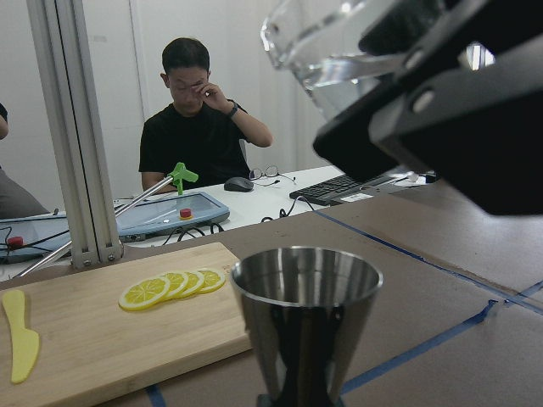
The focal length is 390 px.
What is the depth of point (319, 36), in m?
0.135
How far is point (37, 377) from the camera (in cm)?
33.3
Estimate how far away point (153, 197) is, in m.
1.200
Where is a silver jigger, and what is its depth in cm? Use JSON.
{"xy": [300, 328], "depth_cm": 14.3}
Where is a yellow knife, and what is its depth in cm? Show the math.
Position in the image: (25, 339)
Edge pixels: (11, 337), (37, 334)
Size in pixels = √((37 - 11)² + (337 - 334)²) = 26 px
Actual size ≈ 2.5 cm
Distance = focal length · actual size / size in pixels = 390 · 2.5 / 26 = 37.5 cm
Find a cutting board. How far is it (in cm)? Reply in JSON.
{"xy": [103, 352], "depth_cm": 36.4}
